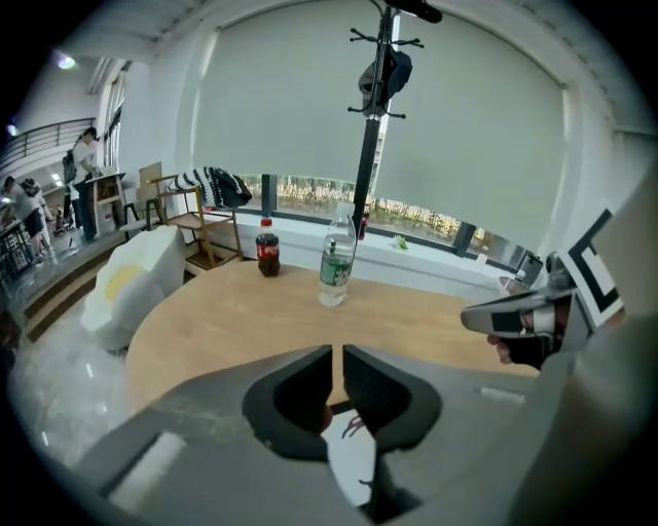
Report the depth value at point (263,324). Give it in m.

0.28 meters

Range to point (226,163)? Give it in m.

1.02 meters

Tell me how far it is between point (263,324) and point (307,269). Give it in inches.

9 inches

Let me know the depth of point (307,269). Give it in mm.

478 millimeters

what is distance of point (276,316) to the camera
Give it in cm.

30 centimeters

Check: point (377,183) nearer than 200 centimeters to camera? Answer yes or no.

yes

